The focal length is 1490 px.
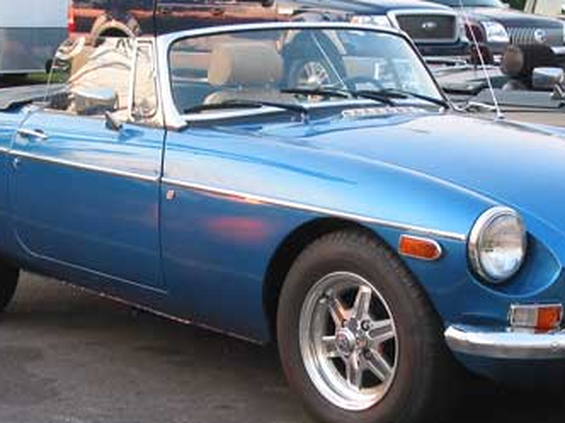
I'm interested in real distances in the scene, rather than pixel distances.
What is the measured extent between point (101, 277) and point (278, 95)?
1049mm

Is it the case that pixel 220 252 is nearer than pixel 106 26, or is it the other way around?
pixel 220 252

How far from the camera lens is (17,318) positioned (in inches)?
282

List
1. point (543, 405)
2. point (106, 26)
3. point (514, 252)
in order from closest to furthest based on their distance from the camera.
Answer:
point (514, 252) < point (543, 405) < point (106, 26)

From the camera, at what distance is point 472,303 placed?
4.79 m

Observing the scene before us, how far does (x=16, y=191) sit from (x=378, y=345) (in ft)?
7.00

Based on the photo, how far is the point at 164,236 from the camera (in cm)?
580

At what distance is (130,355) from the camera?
6458mm

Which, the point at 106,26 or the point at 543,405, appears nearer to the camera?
the point at 543,405

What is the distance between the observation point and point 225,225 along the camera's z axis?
552 centimetres

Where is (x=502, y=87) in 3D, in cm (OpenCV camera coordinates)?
(145, -82, 979)

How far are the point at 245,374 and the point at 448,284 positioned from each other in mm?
1551

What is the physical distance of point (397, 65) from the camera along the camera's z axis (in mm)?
6720

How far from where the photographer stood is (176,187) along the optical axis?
18.9ft

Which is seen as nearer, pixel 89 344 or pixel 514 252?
pixel 514 252

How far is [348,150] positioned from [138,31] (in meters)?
12.1

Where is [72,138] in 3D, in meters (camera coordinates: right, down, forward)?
(-0.89, -0.31, 6.35)

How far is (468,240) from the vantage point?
188 inches

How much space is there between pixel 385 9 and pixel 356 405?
40.0 ft

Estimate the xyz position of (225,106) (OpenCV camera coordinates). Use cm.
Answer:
(-23, -43, 610)

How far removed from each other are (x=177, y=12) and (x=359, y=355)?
512 inches

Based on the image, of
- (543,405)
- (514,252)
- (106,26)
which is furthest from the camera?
(106,26)

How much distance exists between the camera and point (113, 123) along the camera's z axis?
244 inches
